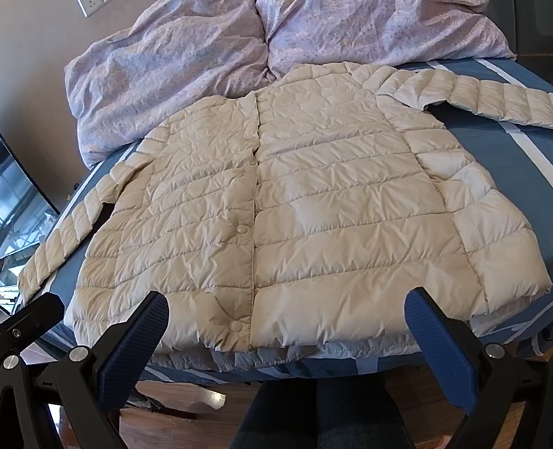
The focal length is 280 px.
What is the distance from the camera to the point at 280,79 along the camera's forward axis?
1.937 feet

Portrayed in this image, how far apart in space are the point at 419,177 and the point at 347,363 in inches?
7.63

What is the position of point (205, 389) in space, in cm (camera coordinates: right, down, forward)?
(-28.1, 64.6, 95.9)

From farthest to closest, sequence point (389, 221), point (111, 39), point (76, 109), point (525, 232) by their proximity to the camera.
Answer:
1. point (76, 109)
2. point (111, 39)
3. point (389, 221)
4. point (525, 232)

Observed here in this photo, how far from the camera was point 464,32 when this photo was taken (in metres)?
0.415

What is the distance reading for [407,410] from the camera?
0.712 m

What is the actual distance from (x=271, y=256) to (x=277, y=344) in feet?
0.260

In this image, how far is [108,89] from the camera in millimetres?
613

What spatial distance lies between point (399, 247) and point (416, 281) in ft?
0.108

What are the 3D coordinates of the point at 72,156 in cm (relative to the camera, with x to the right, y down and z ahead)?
(-83.1, -25.9, 91.8)

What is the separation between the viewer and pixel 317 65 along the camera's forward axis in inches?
21.41

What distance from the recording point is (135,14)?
1.857 feet

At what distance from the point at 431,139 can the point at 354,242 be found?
167 millimetres

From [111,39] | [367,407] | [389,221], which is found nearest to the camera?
[389,221]

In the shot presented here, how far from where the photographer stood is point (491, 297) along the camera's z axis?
160 millimetres

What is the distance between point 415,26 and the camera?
16.78 inches

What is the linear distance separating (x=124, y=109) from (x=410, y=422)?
125.4 cm

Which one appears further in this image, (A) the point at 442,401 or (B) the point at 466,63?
(A) the point at 442,401

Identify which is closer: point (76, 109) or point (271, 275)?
point (271, 275)

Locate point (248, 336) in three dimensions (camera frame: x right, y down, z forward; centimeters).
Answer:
(-2.3, 9.0, 21.8)

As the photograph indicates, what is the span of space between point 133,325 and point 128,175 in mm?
450

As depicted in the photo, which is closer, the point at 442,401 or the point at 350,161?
the point at 350,161

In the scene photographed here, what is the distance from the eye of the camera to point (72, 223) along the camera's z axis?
0.483 metres
